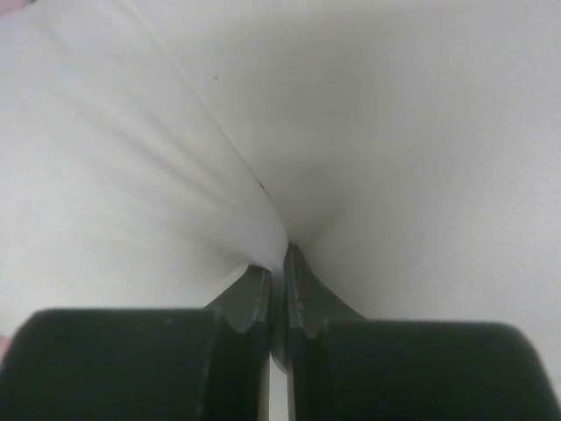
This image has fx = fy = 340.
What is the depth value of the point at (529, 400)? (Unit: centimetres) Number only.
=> 2.8
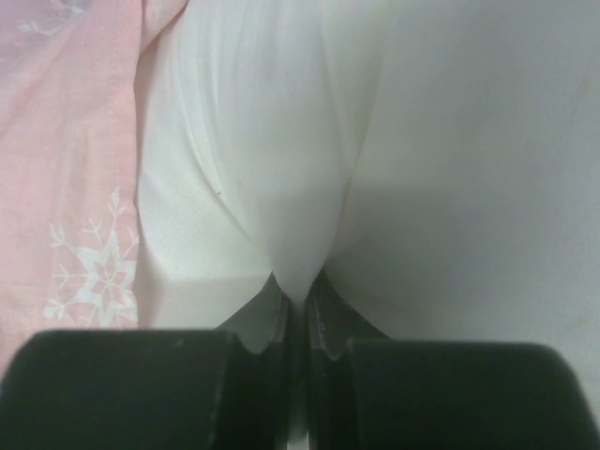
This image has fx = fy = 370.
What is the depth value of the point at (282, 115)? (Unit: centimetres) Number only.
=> 22.1
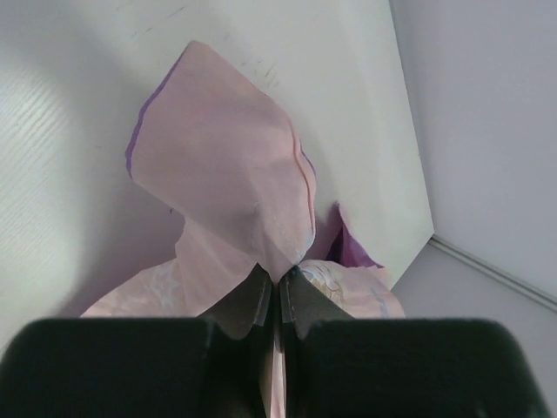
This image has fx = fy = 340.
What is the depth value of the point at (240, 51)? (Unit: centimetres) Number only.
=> 37.7
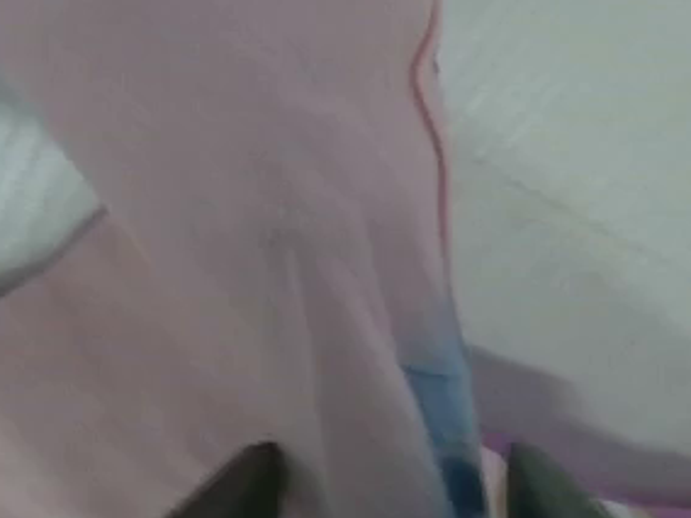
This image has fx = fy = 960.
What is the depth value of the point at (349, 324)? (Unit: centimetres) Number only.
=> 13.6
